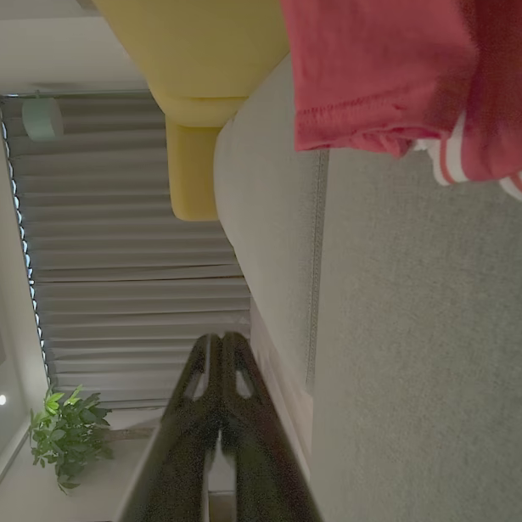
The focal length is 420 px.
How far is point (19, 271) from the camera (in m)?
3.615
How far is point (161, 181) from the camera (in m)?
3.478
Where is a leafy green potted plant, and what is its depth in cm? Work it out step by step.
Position in the image: (69, 433)
Edge pixels: (30, 441), (109, 435)
Apparent size = sqrt((109 - 30)**2 + (441 - 435)**2) = 79 px
Real size ~ 61.8 cm
Depth = focal length * real size / apparent size = 420 * 61.8 / 79 = 328.6 cm
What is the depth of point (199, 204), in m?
2.761
